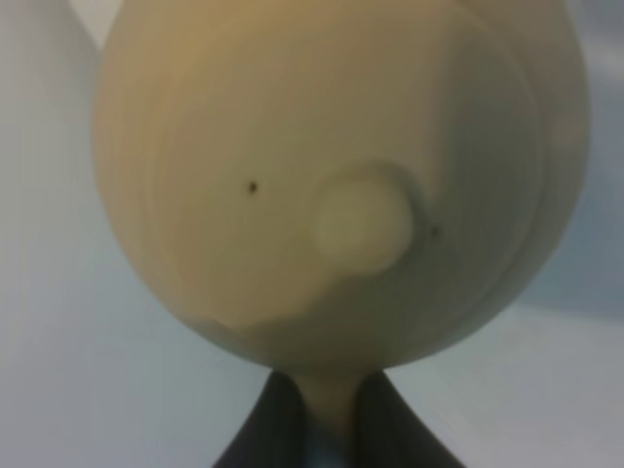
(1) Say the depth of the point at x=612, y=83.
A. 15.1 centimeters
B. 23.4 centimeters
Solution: A. 15.1 centimeters
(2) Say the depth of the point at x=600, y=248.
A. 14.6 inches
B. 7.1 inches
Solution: B. 7.1 inches
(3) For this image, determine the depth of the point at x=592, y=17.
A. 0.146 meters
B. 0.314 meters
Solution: A. 0.146 meters
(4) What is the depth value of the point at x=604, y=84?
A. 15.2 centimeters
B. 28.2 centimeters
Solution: A. 15.2 centimeters
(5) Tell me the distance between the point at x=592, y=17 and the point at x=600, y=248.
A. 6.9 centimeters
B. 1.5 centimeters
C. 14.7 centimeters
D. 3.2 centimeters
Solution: A. 6.9 centimeters
